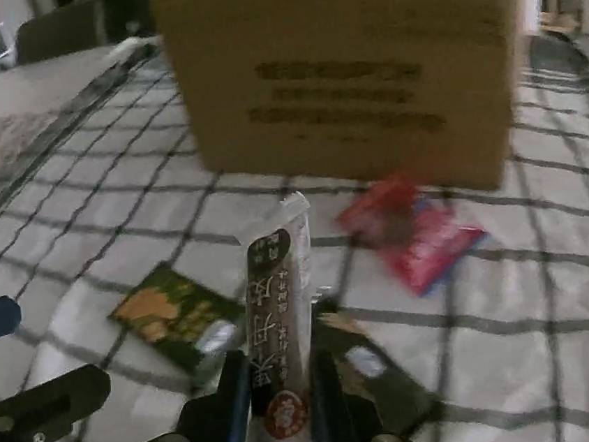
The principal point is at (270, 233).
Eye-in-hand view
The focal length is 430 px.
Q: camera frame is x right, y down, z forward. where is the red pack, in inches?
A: (3.0, -0.3, 9.1)
